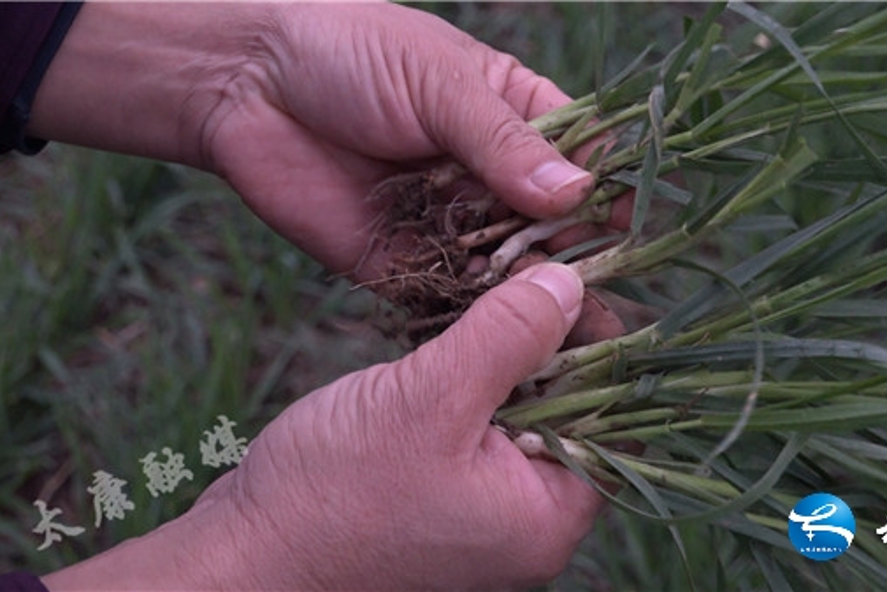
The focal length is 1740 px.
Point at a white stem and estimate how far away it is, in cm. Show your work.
Position in the image: (527, 241)
Edge pixels: (490, 264), (578, 216)
Apparent size = √((578 − 490)² + (264 − 216)²) = 100 px
True size ≈ 3.0 cm
Distance = focal length × true size ÷ apparent size = 1740 × 3.0 ÷ 100 = 52.2 cm
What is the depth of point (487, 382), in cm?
45.8
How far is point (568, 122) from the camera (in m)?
0.538
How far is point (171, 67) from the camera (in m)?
0.569
